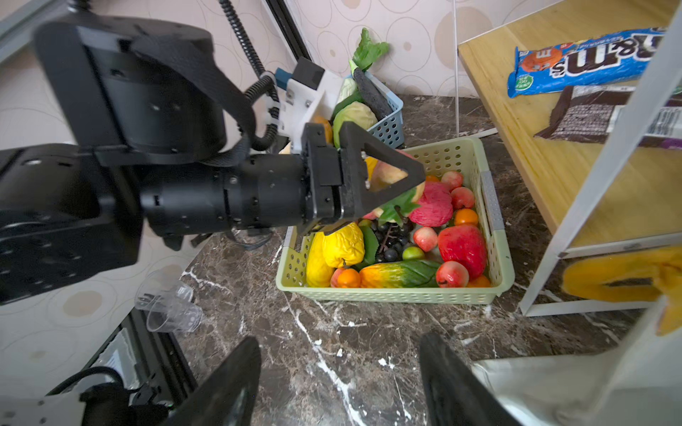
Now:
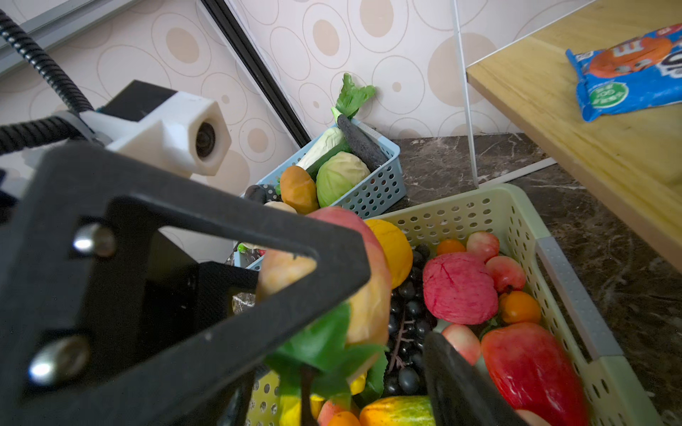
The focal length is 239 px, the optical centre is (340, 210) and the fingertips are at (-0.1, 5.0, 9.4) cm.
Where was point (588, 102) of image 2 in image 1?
[513, 85]
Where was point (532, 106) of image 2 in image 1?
[488, 83]
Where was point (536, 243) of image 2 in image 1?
[480, 175]
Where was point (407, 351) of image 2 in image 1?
[391, 243]
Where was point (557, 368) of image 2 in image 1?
[475, 243]
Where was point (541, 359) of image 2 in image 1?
[468, 239]
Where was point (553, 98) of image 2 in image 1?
[501, 79]
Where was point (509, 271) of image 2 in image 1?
[464, 196]
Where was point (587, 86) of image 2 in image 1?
[516, 75]
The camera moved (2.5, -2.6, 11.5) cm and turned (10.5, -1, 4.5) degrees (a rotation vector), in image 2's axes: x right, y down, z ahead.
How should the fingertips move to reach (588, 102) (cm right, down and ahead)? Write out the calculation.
Same point in image 1: (513, 85)
Lens distortion: small
With the camera's turn undone = (513, 85) rotated by (-10.5, 1, -4.5) degrees = (498, 123)
Disparity in x = 498 - 588 = -90 px
Pixels from centre = 498 - 340 = 158 px
Depth = (focal length * move right - pixels from centre * move ahead) / disparity = (239 * 2.5 - 158 * 11.5) / (-90) = (597.5 - 1817) / (-90) = -1219.5 / (-90) = 13.6 cm
Right of the camera ~ 14.2 cm
Down from the camera ~ -5.8 cm
From the fingertips = (right, down, depth) - fingertips = (14.2, -5.8, 13.6) - (-0.1, 5.0, 9.4) = (14.3, -10.8, 4.2) cm
Between the fingers? no
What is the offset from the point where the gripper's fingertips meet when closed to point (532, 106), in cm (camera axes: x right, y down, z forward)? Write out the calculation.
Same point in image 1: (488, 83)
Lens distortion: small
With the camera's turn undone = (488, 83) rotated by (-10.5, 1, -4.5) degrees = (474, 123)
Disparity in x = 474 - 532 = -58 px
Pixels from centre = 474 - 340 = 134 px
Depth = (focal length * move right - pixels from centre * move ahead) / disparity = (239 * 2.5 - 134 * 11.5) / (-58) = (597.5 - 1541) / (-58) = -943.5 / (-58) = 16.3 cm
Right of the camera ~ 13.2 cm
Down from the camera ~ -6.7 cm
From the fingertips = (right, down, depth) - fingertips = (13.2, -6.7, 16.3) - (-0.1, 5.0, 9.4) = (13.3, -11.7, 6.9) cm
Between the fingers? no
